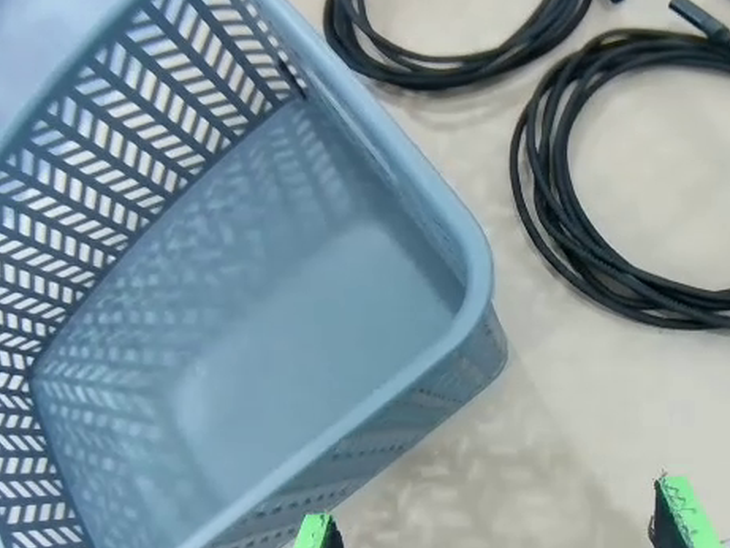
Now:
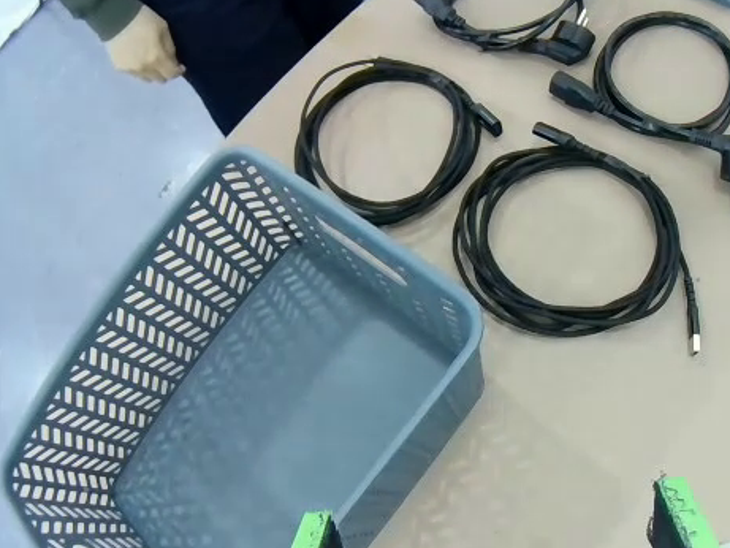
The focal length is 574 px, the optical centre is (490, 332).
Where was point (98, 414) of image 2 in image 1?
[6, 281]
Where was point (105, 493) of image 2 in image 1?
[19, 374]
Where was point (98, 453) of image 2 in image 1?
[10, 327]
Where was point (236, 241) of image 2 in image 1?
[207, 79]
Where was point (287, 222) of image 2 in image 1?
[285, 62]
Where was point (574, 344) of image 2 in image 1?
[657, 337]
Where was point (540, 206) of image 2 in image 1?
[658, 115]
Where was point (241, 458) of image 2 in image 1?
[164, 373]
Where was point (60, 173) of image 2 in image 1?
hidden
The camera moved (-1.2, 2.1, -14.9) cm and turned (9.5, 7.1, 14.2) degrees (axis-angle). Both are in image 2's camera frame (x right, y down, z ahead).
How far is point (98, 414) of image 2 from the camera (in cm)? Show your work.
Match in image 1: (6, 281)
Lens distortion: too large to triangulate
Depth ≈ 35.8 cm
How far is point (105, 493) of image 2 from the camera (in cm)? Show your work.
Match in image 1: (19, 374)
Lens distortion: too large to triangulate
Depth ≈ 39.3 cm
